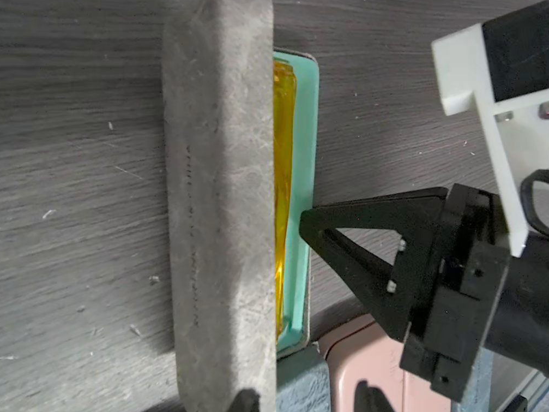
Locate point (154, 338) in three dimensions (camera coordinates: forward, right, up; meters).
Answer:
(0.189, -0.060, -0.063)

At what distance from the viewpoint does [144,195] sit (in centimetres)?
17.7

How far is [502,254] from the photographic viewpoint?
0.406 feet

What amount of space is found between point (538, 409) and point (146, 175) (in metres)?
0.648

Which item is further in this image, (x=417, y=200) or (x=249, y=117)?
(x=417, y=200)

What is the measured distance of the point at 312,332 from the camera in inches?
9.78

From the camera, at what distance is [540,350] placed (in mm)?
139

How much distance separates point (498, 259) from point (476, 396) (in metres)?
0.294

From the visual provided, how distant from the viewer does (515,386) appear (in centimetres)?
47.8

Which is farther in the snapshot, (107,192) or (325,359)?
(325,359)

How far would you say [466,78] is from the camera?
141 mm

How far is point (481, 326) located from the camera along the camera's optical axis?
12.7cm

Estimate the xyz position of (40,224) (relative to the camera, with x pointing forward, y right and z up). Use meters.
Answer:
(0.156, -0.094, -0.007)

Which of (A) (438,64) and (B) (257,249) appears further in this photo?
(A) (438,64)

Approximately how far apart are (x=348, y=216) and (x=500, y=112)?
0.078 m

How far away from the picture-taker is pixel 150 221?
0.593 feet

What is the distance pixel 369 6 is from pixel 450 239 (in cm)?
16.6
